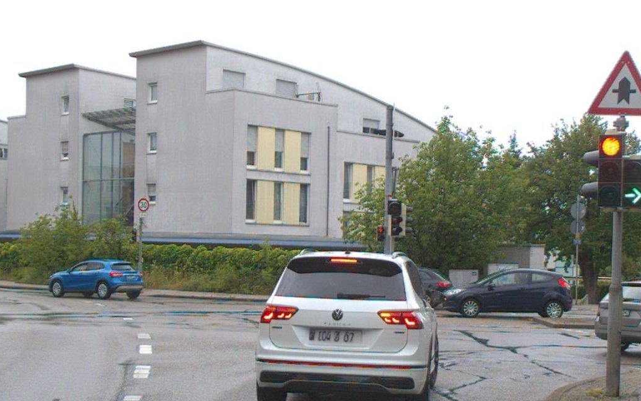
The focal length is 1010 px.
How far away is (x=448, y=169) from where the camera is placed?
134 ft

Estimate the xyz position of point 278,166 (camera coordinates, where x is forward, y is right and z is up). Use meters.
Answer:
(56.49, -2.35, 1.80)

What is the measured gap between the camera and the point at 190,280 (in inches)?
1798

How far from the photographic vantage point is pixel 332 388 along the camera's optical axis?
947cm

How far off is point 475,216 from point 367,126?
89.7 feet

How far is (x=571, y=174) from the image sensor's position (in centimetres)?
6110

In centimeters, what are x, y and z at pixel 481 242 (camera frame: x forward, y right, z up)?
(3918, 627, -156)

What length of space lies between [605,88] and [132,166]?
5686 cm

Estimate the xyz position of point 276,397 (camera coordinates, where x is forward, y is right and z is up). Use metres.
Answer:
(9.69, -0.43, -1.82)

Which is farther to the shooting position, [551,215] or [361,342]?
[551,215]

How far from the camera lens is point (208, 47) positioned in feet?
182

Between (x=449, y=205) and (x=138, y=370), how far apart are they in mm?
25943

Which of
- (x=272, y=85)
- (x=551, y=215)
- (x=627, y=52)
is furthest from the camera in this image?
(x=551, y=215)

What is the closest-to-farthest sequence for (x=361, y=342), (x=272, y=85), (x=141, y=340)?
(x=361, y=342) → (x=141, y=340) → (x=272, y=85)

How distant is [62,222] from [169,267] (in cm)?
842

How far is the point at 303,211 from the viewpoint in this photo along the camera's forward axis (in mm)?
57753

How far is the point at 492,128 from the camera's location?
41631 millimetres

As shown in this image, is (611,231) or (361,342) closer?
(361,342)

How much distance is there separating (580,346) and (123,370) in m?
10.9

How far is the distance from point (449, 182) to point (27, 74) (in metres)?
38.8

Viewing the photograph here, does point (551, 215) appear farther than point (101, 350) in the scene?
Yes

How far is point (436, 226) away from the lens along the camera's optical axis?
38.7m

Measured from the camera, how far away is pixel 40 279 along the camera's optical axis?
173 ft
